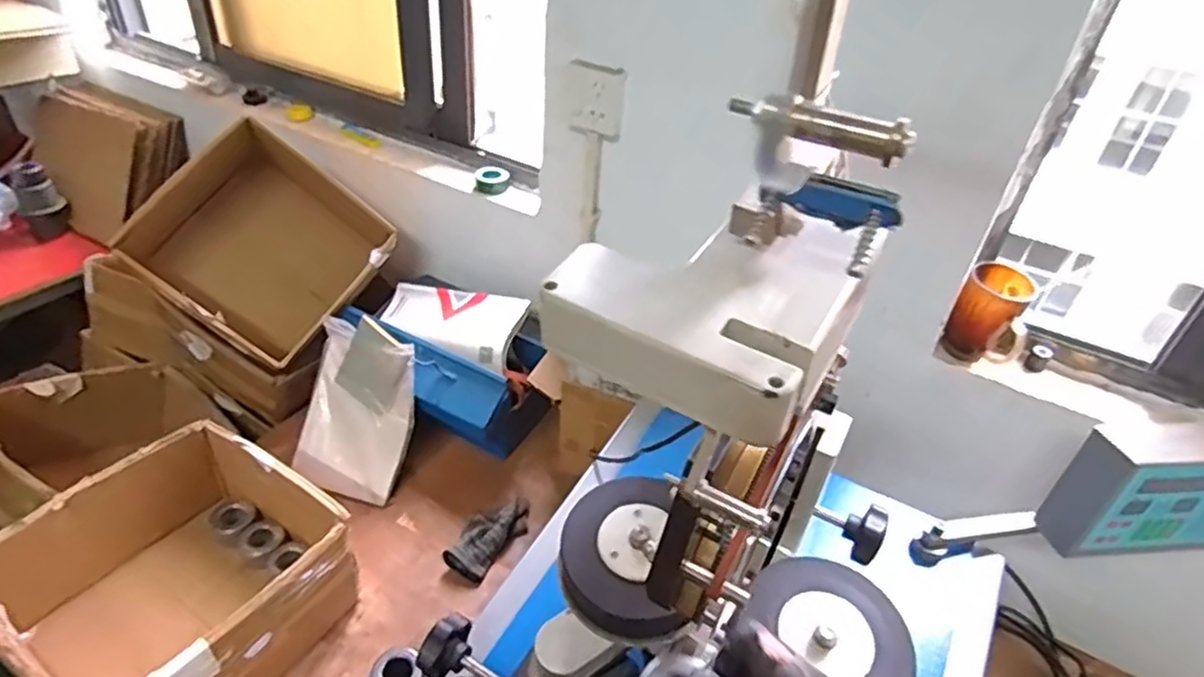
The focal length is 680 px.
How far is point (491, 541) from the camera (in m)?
1.060
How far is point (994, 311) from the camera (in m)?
0.862
